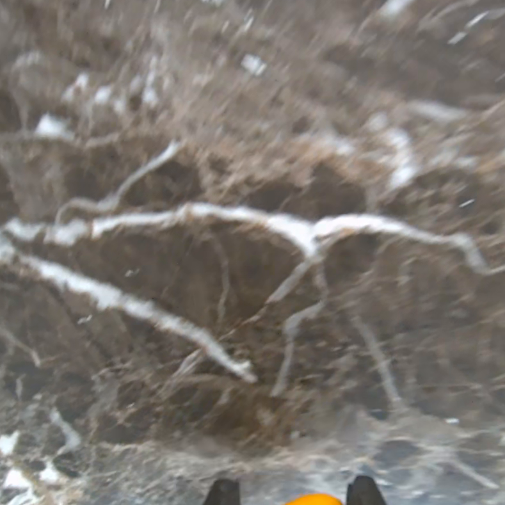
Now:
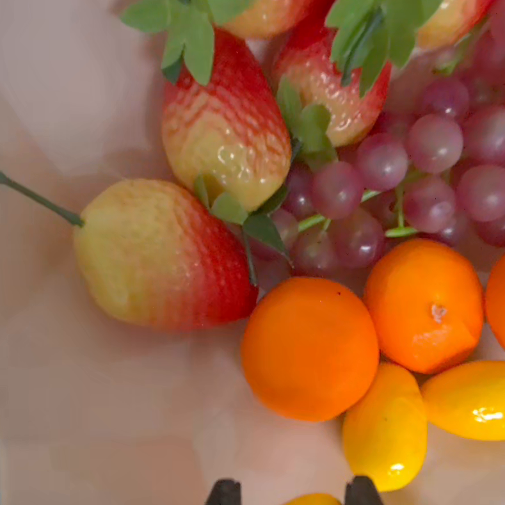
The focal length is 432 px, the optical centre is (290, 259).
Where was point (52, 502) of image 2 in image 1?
out of view
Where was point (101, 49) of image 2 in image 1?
out of view
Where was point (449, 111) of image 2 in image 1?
out of view
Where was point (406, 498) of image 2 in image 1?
out of view
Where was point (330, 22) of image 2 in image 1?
out of view
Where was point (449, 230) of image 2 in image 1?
out of view
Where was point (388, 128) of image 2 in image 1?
out of view
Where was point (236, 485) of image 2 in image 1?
on the gripper
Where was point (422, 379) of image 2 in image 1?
out of view
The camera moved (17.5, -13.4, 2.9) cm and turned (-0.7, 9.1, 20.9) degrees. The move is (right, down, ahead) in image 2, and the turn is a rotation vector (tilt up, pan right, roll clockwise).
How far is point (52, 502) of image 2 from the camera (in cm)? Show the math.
In image 1: out of view, so can't triangulate
Depth: about 9.5 cm
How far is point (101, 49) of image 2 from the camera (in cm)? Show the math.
In image 1: out of view, so can't triangulate
Depth: about 12.5 cm
